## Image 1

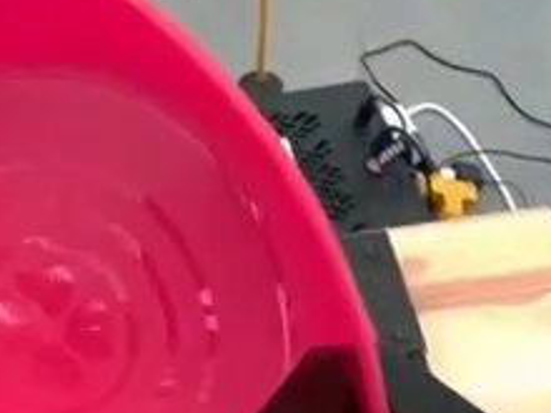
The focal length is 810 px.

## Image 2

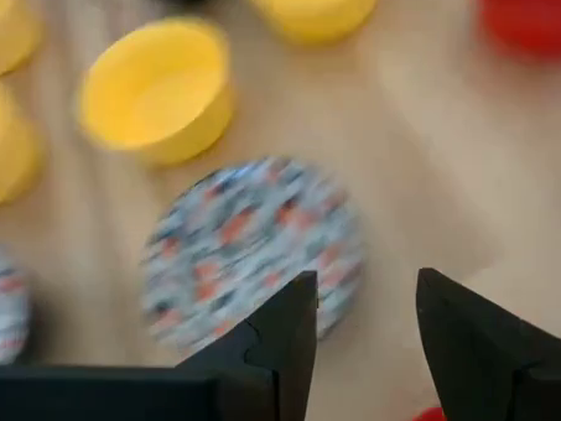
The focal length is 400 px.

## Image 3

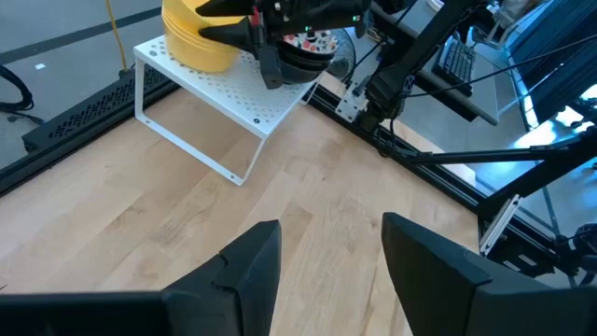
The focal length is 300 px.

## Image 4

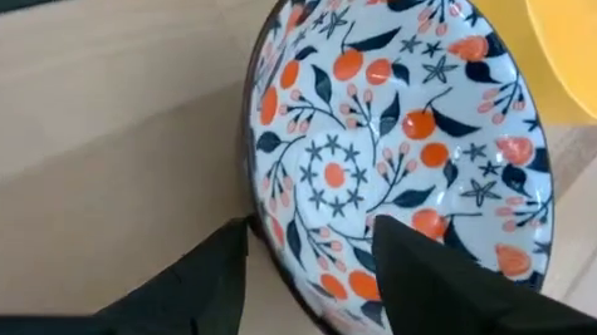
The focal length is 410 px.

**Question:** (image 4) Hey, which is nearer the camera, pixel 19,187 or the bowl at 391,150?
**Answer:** Pixel 19,187

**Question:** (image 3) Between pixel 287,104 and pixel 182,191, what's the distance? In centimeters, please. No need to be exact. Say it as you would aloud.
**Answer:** Twenty-one centimetres

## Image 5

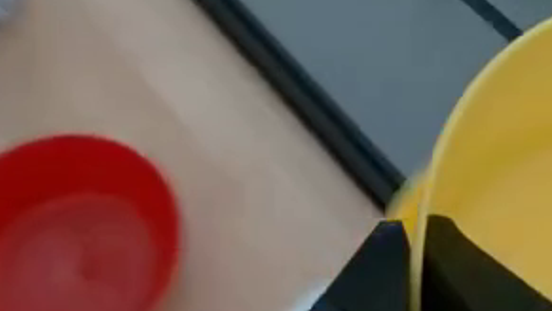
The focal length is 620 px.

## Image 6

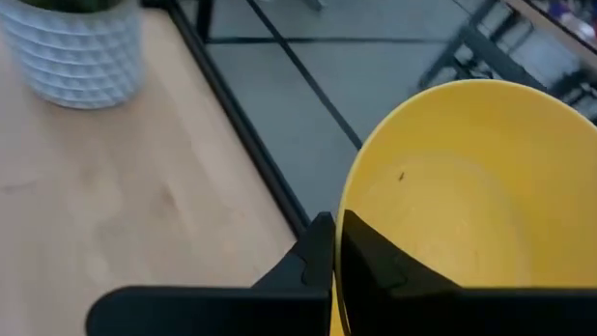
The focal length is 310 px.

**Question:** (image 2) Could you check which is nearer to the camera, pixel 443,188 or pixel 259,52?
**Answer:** Pixel 443,188

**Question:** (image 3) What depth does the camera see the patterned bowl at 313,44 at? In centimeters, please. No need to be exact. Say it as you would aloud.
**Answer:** Forty-four centimetres

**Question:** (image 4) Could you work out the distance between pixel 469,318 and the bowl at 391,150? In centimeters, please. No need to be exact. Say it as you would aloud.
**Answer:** Ten centimetres

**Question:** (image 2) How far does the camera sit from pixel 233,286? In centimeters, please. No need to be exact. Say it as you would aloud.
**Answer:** Twenty-five centimetres

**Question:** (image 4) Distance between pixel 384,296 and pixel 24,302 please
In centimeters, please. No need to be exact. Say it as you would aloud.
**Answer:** Ten centimetres

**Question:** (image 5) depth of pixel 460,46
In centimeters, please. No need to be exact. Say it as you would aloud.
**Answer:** One hundred sixty-three centimetres

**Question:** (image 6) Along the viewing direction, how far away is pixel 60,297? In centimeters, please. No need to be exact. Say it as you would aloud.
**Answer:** Twenty-seven centimetres

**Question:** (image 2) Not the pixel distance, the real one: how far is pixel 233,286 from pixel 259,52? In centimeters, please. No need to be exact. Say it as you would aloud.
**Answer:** Twenty-two centimetres

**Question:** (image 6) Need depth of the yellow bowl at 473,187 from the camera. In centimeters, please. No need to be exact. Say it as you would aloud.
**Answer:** Fourteen centimetres

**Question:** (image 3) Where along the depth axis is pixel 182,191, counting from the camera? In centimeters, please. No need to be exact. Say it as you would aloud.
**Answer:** Forty-six centimetres

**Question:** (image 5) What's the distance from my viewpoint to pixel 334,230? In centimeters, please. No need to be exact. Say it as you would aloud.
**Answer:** Thirty-eight centimetres

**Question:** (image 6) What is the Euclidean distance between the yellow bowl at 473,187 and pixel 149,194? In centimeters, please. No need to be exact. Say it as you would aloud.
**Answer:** Thirty-two centimetres

